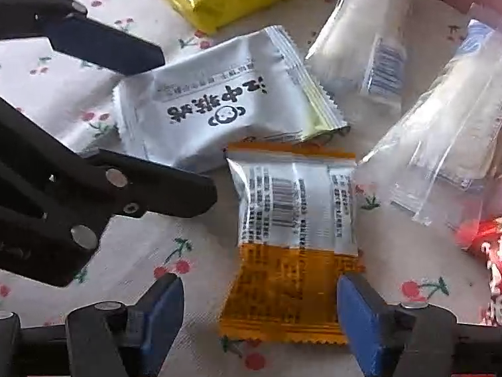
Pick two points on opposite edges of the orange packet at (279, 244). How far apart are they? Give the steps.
Physical size ≈ 4.0 cm
Endpoints: (238, 242), (356, 248)
Size in the image = √((356 − 238)² + (248 − 242)²) = 118 px
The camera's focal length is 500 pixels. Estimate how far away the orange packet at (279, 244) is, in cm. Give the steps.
Distance from the camera = focal length × physical size ÷ size in the image = 500 × 4.0 ÷ 118 = 16.9 cm
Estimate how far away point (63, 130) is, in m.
0.207
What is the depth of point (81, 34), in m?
0.187
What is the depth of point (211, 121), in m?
0.191
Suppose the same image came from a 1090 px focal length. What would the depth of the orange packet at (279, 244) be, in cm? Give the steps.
Distance from the camera = focal length × physical size ÷ size in the image = 1090 × 4.0 ÷ 118 = 36.9 cm
